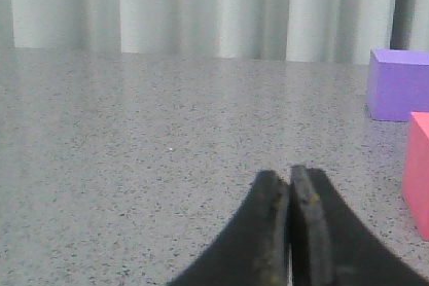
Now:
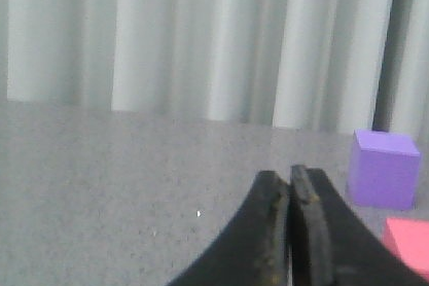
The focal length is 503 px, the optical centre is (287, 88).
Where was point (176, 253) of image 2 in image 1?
[194, 166]
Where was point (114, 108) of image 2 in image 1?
[123, 50]
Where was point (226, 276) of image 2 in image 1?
on the gripper
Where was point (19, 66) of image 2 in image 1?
[23, 12]
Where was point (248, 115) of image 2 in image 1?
[260, 52]
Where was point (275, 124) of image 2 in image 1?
[288, 57]
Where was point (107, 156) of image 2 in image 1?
[118, 90]
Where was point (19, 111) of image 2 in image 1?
[27, 57]
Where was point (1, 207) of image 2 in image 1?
[12, 133]
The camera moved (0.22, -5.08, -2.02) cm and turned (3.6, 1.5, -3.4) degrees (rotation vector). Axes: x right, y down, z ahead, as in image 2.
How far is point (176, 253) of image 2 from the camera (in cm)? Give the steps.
In image 1: (194, 166)
Lens distortion: small
Corrected for the turn = (194, 166) rotated by (-3.6, -1.5, 3.4) degrees = (174, 193)
Parallax in y = 193 - 253 = -60 px
Pixels from centre = 193 - 88 = 105 px
Depth = (focal length * move down - pixels from centre * move ahead) / parallax = (503 * (-5.08) - 105 * (-2.02)) / (-60) = (-2555.24 - (-212.1)) / (-60) = -2343.14 / (-60) = 39.1 cm
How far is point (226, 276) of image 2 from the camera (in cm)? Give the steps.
In image 1: it moves with the camera, so can't triangulate
Depth by eye ~ 7.3 cm
